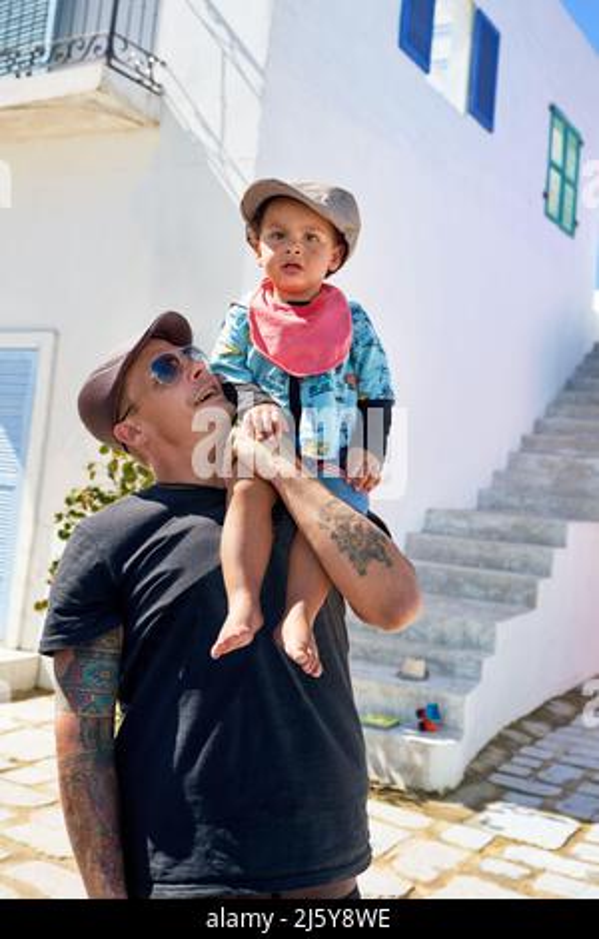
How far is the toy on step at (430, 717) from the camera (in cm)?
522.7
